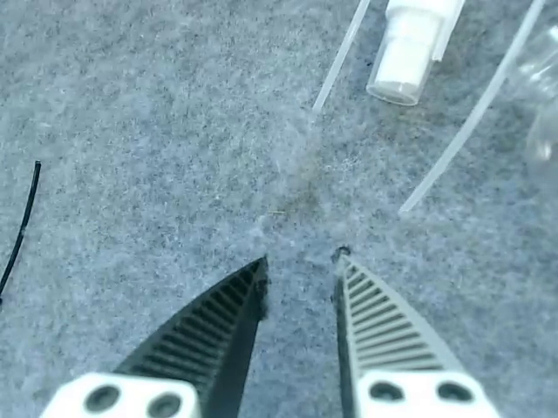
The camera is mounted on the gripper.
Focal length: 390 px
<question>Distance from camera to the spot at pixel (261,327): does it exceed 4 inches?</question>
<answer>yes</answer>
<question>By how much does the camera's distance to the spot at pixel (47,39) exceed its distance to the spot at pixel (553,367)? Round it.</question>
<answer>approximately 4 inches</answer>
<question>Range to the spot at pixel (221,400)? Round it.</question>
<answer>approximately 3 inches</answer>
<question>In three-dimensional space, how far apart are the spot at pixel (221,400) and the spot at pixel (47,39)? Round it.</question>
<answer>approximately 8 inches</answer>
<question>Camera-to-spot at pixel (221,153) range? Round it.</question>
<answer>approximately 6 inches</answer>
